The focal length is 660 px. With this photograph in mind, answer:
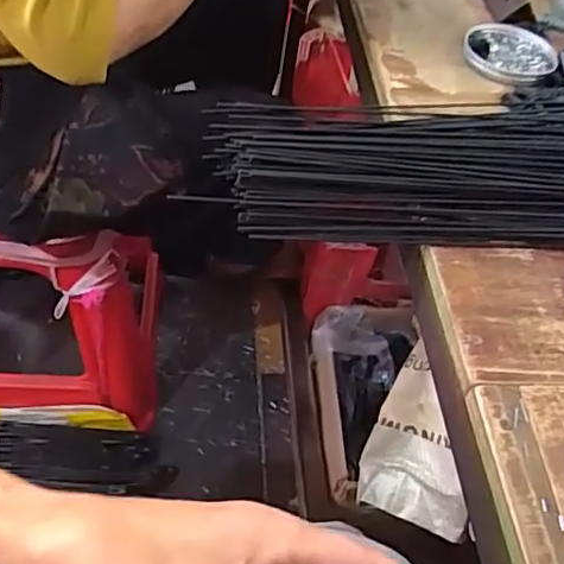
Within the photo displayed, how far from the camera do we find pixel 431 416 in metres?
0.84

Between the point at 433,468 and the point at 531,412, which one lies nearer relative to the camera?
the point at 531,412

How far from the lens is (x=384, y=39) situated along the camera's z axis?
634mm

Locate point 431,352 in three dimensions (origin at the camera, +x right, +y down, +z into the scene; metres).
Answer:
(0.106, 0.050, 0.466)

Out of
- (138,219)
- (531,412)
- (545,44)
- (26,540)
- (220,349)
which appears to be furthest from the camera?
(220,349)

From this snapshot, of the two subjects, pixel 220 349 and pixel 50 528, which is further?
pixel 220 349

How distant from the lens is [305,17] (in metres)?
1.09

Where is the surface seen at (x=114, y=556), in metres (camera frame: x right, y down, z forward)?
(-0.055, 0.091, 0.217)

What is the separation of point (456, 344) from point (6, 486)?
27.8 centimetres

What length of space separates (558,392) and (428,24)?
42.2 cm

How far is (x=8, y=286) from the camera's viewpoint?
4.295ft

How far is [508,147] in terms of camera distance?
521mm

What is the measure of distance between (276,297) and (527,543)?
980 mm

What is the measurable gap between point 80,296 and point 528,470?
66.6cm

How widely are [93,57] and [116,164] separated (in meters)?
0.20

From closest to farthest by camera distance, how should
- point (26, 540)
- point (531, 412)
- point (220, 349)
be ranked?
point (26, 540) < point (531, 412) < point (220, 349)

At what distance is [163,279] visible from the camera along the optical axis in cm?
131.8

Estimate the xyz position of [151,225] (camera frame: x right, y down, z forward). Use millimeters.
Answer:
(-150, -65, 764)

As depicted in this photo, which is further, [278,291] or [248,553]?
[278,291]

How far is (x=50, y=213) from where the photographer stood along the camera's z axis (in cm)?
71.3

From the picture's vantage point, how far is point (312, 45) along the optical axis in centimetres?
100.3

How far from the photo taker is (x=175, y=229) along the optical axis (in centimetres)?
77.3

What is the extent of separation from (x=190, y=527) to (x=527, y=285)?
31.0cm
